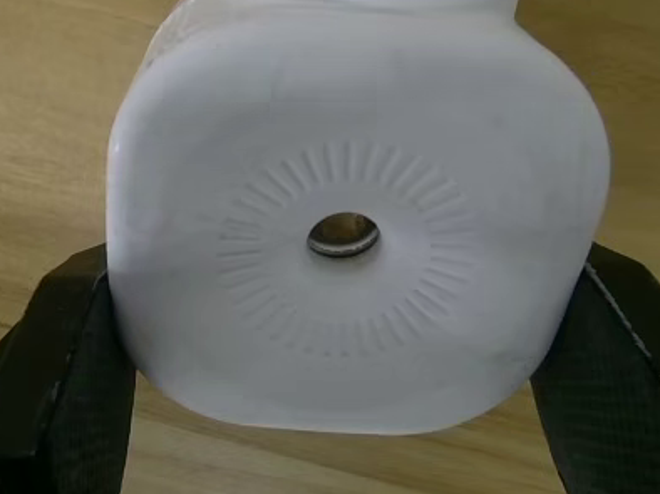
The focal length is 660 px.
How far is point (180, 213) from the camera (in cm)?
7.4
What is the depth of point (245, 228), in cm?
7.5
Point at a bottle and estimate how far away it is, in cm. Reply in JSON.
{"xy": [357, 178], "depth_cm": 7.2}
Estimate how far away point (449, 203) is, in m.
0.07
